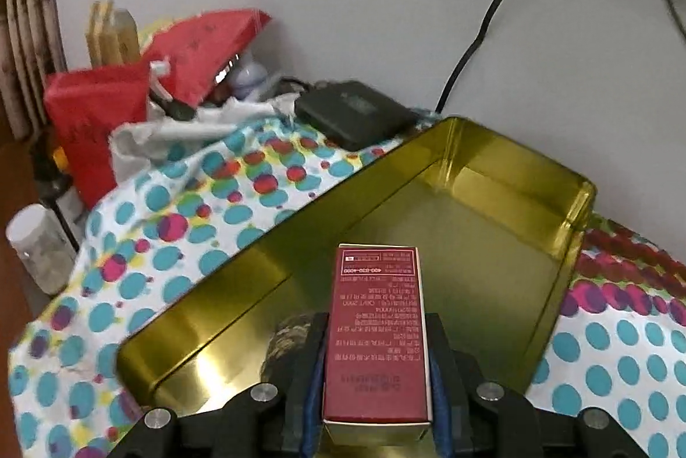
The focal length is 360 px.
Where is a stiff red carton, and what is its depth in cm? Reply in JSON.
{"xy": [375, 401], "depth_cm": 8.4}
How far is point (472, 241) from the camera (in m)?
0.282
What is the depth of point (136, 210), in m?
0.275
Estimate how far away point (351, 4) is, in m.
0.377
